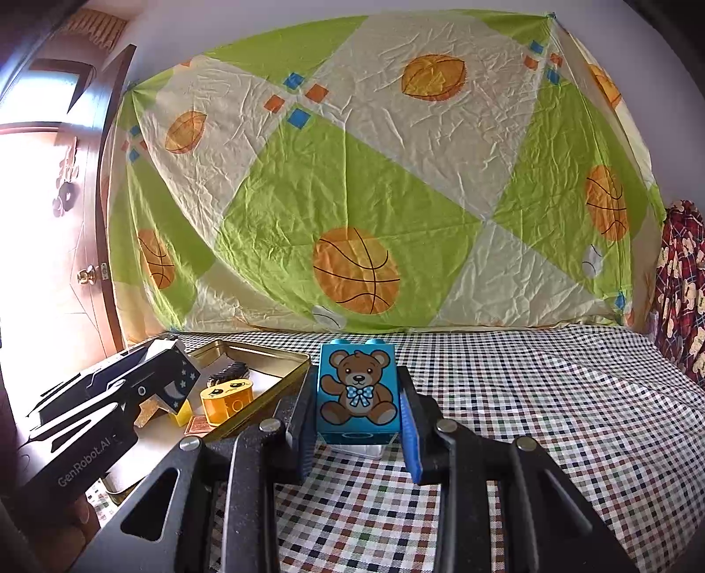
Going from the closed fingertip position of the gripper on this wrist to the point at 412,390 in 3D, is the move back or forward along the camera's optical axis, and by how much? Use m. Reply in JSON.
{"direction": "back", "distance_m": 0.032}

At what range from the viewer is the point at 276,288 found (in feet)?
1.730

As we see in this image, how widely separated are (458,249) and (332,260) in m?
0.224

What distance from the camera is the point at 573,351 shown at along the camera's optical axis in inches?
13.20

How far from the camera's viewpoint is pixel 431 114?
0.388 m

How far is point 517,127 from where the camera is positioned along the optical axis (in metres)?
0.361

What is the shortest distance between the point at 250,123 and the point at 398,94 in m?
0.302

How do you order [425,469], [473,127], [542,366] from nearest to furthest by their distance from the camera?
1. [425,469]
2. [542,366]
3. [473,127]

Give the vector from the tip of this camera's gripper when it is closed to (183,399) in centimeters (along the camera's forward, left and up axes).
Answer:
(1.2, 11.3, -2.5)

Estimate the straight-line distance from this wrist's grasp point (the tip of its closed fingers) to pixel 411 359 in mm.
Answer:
301

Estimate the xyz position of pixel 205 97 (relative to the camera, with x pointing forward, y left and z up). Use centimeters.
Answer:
(42.9, 35.7, 49.2)

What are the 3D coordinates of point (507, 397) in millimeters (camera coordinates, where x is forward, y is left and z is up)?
(275, -182, -113)

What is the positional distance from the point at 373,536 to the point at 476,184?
1.634ft

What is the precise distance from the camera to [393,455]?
0.221m

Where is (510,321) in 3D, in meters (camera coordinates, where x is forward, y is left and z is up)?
(0.453, -0.293, -0.035)

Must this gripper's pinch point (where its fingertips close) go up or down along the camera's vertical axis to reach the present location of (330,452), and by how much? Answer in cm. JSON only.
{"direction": "down", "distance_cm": 10.5}

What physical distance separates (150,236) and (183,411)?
525mm

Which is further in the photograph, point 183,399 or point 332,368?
point 183,399

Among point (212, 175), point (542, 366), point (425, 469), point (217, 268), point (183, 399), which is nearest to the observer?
point (425, 469)

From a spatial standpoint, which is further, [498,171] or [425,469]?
[498,171]

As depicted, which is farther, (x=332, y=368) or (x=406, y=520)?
(x=406, y=520)

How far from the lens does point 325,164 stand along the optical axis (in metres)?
0.440

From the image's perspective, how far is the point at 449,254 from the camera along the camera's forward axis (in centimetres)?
44.5

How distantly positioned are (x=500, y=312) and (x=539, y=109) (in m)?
0.429

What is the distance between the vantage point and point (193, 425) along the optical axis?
22.9 centimetres

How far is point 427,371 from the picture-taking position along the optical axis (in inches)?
14.64

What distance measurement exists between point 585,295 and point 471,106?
43.0 cm
